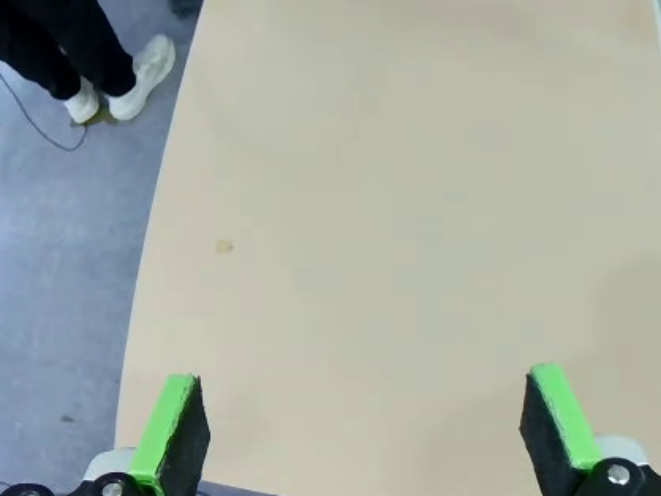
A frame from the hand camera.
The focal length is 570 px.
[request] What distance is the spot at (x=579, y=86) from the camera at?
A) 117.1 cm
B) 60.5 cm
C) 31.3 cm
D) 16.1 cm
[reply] B) 60.5 cm
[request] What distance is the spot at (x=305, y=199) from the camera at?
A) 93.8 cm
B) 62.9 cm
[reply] B) 62.9 cm
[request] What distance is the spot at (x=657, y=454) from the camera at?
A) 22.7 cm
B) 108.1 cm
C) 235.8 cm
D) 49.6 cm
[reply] D) 49.6 cm
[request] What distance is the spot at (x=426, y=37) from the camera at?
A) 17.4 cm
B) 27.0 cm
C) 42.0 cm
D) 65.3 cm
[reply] D) 65.3 cm
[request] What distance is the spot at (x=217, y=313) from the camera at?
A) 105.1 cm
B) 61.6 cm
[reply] B) 61.6 cm
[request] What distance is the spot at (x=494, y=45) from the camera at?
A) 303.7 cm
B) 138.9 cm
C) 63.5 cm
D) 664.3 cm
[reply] C) 63.5 cm
